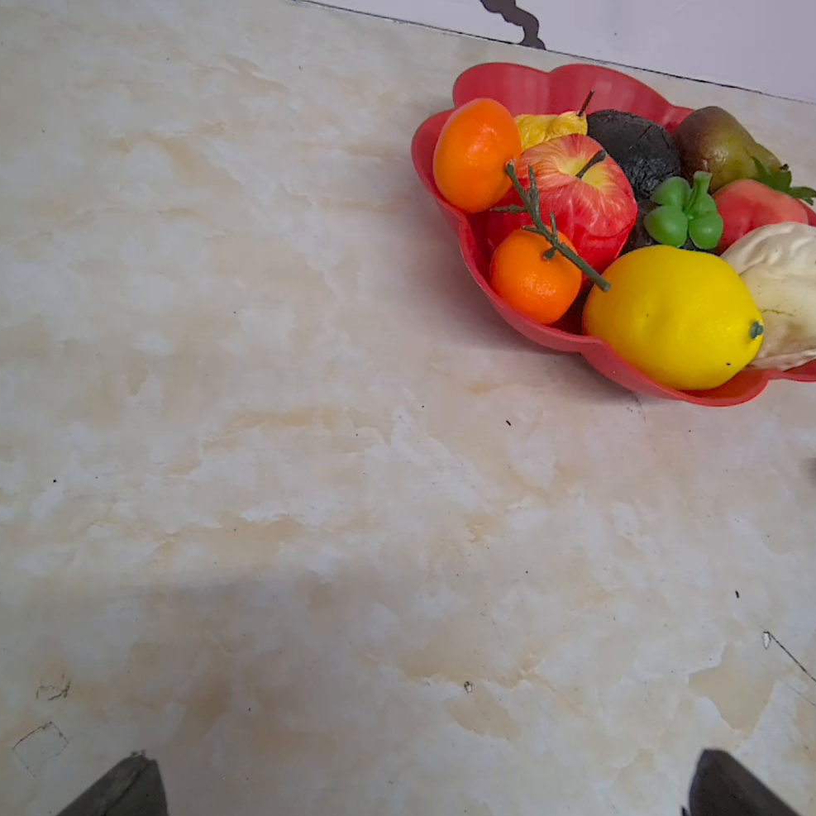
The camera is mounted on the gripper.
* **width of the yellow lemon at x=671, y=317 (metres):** 0.073
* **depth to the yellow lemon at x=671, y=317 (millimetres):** 237
